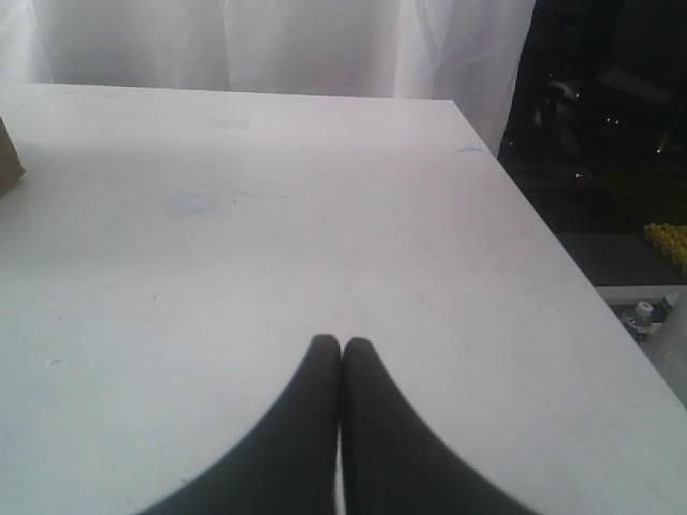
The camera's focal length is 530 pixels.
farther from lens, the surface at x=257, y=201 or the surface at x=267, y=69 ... the surface at x=267, y=69
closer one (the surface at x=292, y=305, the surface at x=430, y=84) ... the surface at x=292, y=305
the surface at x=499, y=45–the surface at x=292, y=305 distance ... 595 mm
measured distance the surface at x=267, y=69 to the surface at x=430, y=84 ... 242 mm
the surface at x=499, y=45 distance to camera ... 788 mm
